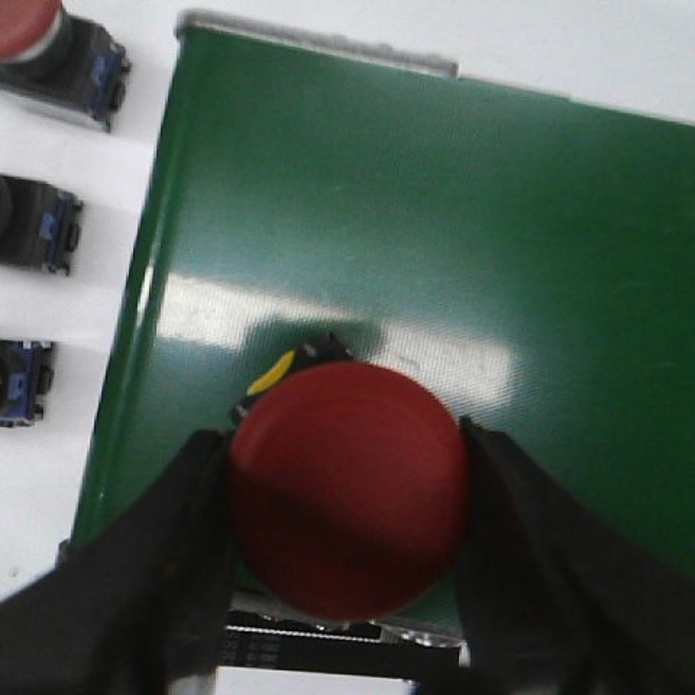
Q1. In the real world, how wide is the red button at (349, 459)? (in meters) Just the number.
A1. 0.037

